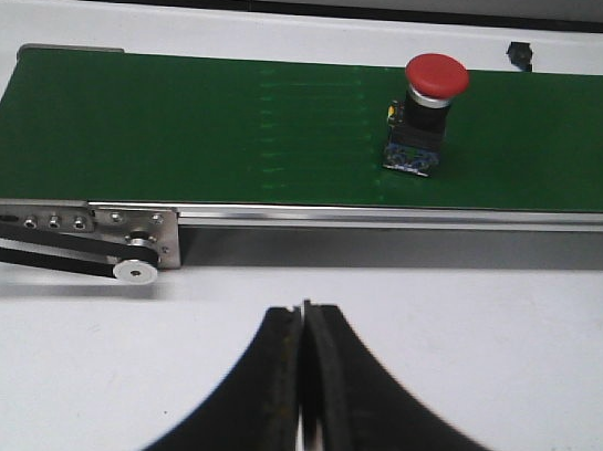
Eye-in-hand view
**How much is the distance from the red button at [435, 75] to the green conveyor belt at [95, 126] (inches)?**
9.0

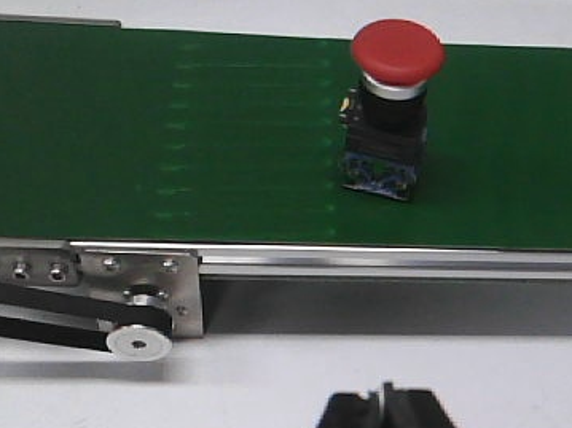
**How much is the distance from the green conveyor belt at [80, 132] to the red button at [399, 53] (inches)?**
6.3

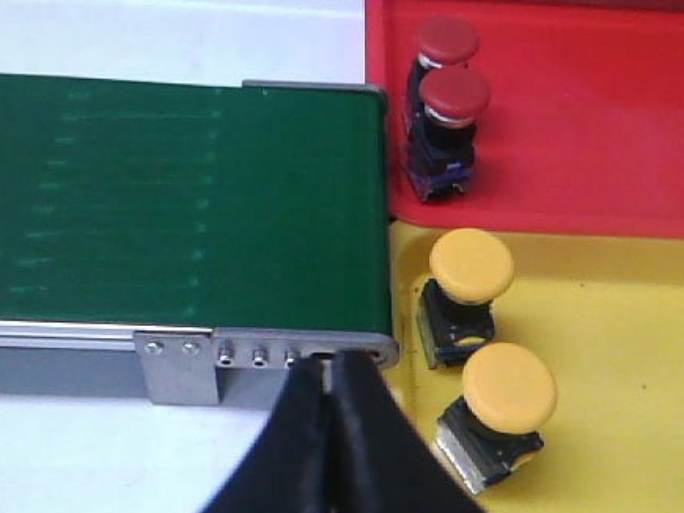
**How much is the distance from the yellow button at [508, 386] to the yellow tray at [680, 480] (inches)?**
4.7

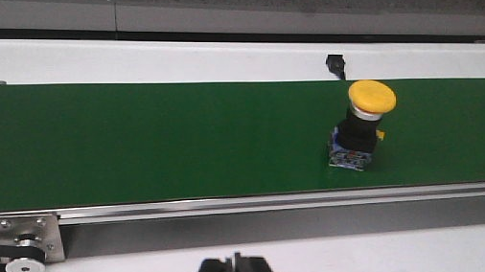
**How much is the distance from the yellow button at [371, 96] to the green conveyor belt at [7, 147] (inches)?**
11.8

